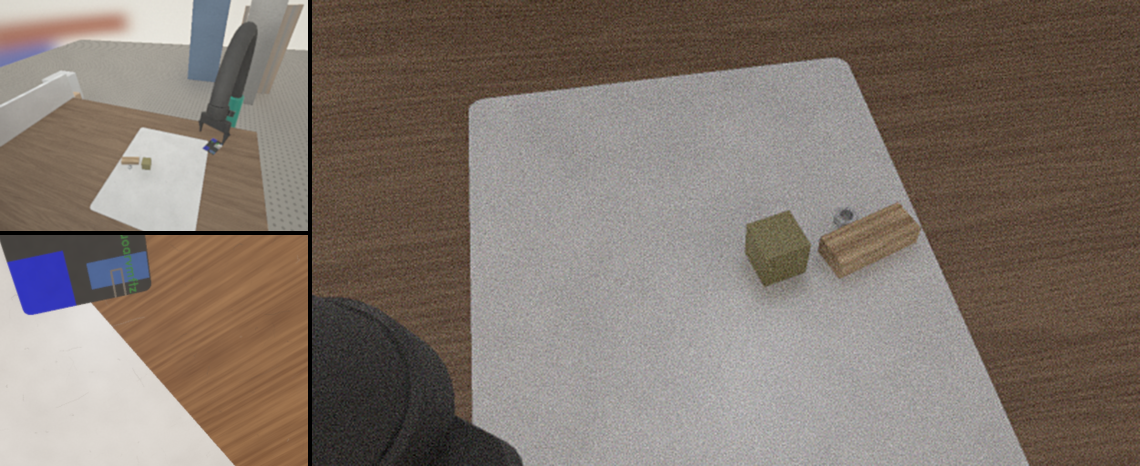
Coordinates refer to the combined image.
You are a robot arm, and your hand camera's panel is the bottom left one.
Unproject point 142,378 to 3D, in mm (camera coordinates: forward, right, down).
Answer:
(192, -6, 13)

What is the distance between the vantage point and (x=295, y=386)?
21.7cm

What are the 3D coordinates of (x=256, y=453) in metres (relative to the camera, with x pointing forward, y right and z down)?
(0.243, 0.059, 0.059)

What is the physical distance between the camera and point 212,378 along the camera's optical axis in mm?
202

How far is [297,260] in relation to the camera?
17.3 centimetres

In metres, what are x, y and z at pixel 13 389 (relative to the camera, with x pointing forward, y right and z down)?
(0.180, -0.065, 0.018)

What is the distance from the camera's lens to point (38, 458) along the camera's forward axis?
0.684ft

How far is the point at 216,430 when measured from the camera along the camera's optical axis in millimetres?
225

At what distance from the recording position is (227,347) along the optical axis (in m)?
0.193

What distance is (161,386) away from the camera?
19.8 cm

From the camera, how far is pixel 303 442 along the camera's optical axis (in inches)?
9.69

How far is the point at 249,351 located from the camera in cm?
19.7
